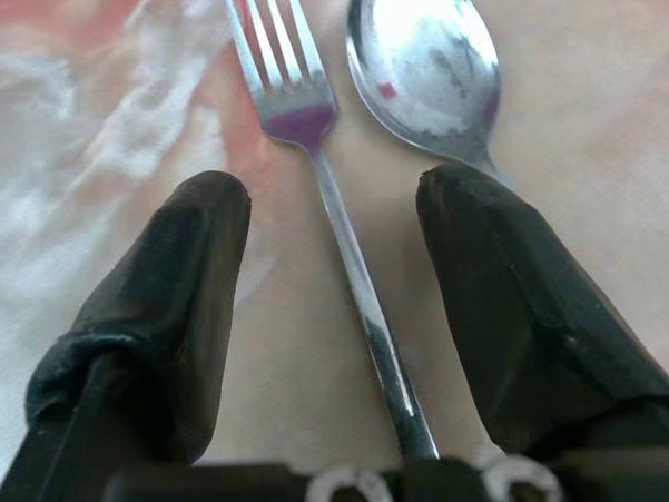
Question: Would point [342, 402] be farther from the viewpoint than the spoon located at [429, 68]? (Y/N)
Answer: N

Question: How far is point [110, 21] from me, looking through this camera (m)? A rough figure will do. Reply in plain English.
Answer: From the viewpoint of this photo, point [110, 21] is 0.16 meters away.

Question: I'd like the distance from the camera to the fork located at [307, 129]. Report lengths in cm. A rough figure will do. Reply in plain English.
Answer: The depth of the fork located at [307, 129] is 13 centimeters.

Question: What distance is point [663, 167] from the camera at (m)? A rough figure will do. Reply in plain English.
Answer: The distance from the camera to point [663, 167] is 0.12 meters.

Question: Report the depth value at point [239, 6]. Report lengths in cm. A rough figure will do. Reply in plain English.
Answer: The depth of point [239, 6] is 15 centimeters.

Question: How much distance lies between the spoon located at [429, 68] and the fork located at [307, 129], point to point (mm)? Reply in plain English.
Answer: The estimated distance from the fork located at [307, 129] to the spoon located at [429, 68] is 37 millimeters.

